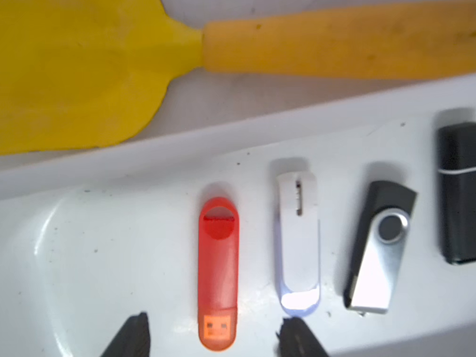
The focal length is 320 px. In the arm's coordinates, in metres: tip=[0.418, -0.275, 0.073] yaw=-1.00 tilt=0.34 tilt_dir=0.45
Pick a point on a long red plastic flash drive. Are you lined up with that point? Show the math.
Long red plastic flash drive: pixel (218, 222)
Going straight down, the gripper lands at: (216, 269)
Gap right in the picture ≈ 0.001 m
Gap up in the picture ≈ 0.018 m
Picture right, in the arm's axes = (cos(yaw), sin(yaw)) = (cos(-1.00), sin(-1.00)) = (0.540, -0.841)
Picture up, in the arm's axes = (-sin(yaw), cos(yaw)) = (0.841, 0.540)
Move = gap right * picture right + gap up * picture up = 0.001 * (0.540, -0.841) + 0.018 * (0.841, 0.540) = (0.016, 0.009) m
Goal = tip + move = (0.418, -0.275) + (0.016, 0.009) = (0.434, -0.266) m
Length of the move = sqrt(0.016^2 + 0.009^2) = 0.018 m
Lined up (within 0.02 m)? 0.018 < 0.02, so yes
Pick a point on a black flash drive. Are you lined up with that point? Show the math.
Black flash drive: pixel (460, 140)
Going straight down, the gripper lands at: (216, 269)
Gap right in the picture ≈ 0.099 m
Gap up in the picture ≈ 0.051 m
Picture right, in the arm's axes = (cos(yaw), sin(yaw)) = (cos(-1.00), sin(-1.00)) = (0.540, -0.841)
Picture up, in the arm's axes = (-sin(yaw), cos(yaw)) = (0.841, 0.540)
Move = gap right * picture right + gap up * picture up = 0.099 * (0.540, -0.841) + 0.051 * (0.841, 0.540) = (0.096, -0.056) m
Goal = tip + move = (0.418, -0.275) + (0.096, -0.056) = (0.514, -0.331) m
Length of the move = sqrt(0.096^2 + (-0.056)^2) = 0.111 m
Lined up (within 0.02 m)? 0.111 >= 0.02, so no
